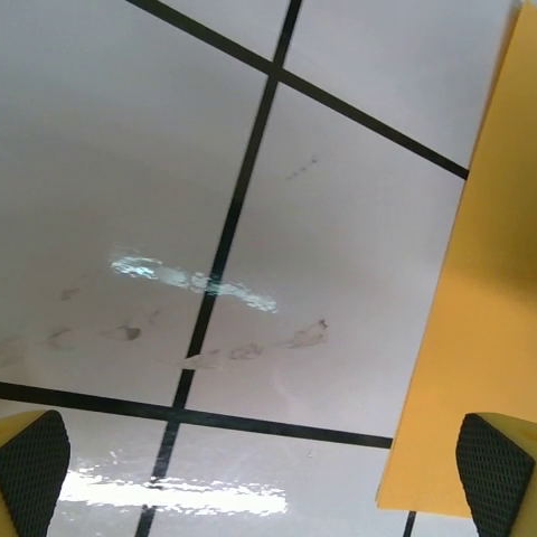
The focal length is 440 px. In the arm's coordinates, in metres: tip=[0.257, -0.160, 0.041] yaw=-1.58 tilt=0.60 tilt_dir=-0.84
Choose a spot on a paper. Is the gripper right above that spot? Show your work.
Paper: at (510, 291)
Where the gripper would land: (207, 385)
Gap right in the picture ≈ 0.127 m
Gap up in the picture ≈ 0.020 m
Picture right, in the arm's axes = (cos(yaw), sin(yaw)) = (cos(-1.58), sin(-1.58)) = (-0.009, -1.000)
Picture up, in the arm's axes = (-sin(yaw), cos(yaw)) = (1.000, -0.009)
Move = gap right × picture right + gap up × picture up = 0.127 × (-0.009, -1.000) + 0.020 × (1.000, -0.009) = (0.019, -0.127) m
Target = tip + move = (0.257, -0.160) + (0.019, -0.127) = (0.276, -0.287) m
Length of the move = √(0.019² + (-0.127)²) = 0.128 m
Lined up (within 0.02 m)? 0.128 ≥ 0.02, so no
